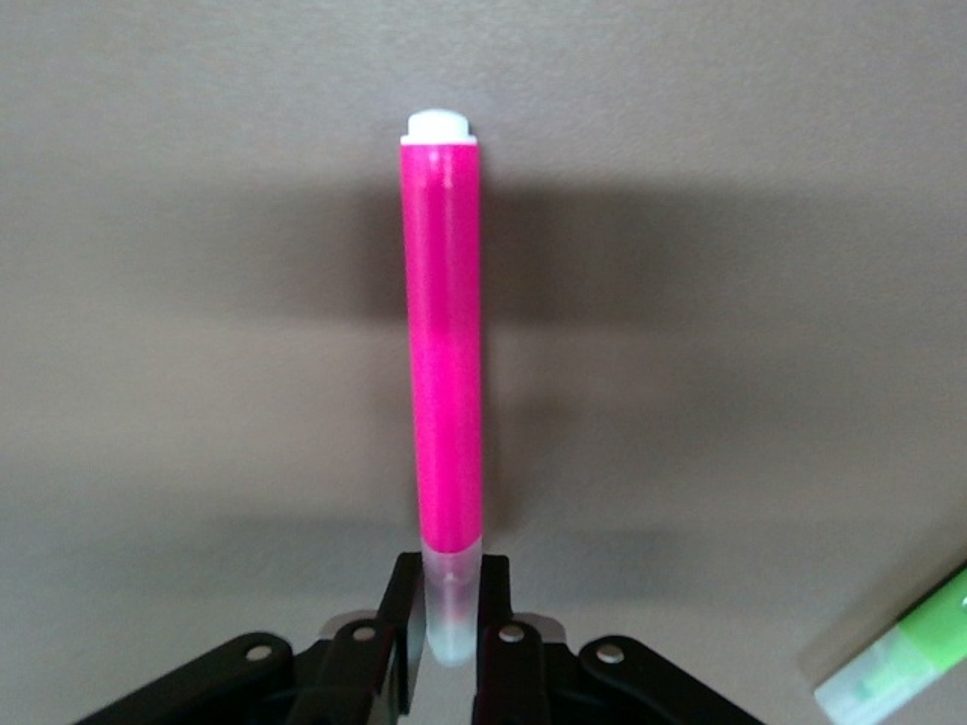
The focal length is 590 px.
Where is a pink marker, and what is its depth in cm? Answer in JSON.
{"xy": [438, 151], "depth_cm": 10.8}
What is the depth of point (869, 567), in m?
0.169
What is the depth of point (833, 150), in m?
0.124
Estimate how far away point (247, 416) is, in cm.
15.0
